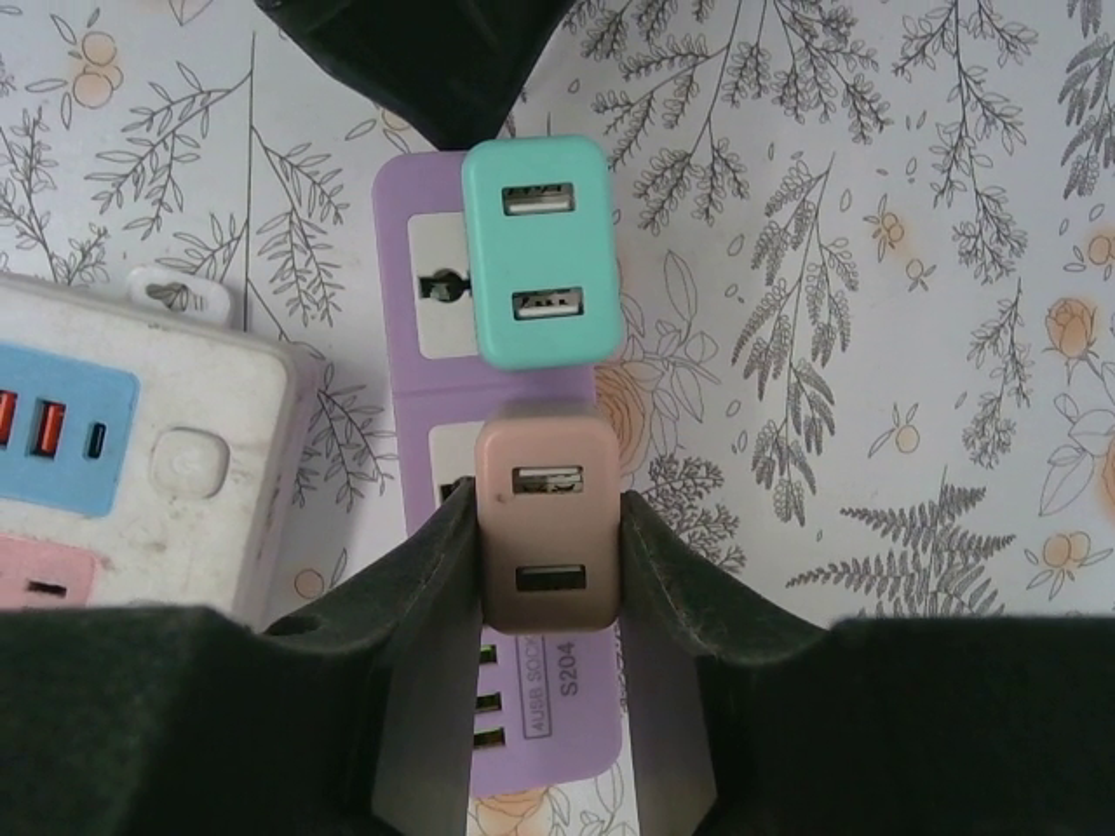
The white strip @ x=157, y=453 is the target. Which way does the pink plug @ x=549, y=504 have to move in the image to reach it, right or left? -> Left
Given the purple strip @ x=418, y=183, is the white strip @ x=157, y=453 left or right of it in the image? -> Left
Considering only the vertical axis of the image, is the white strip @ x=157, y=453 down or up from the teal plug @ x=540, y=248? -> Down
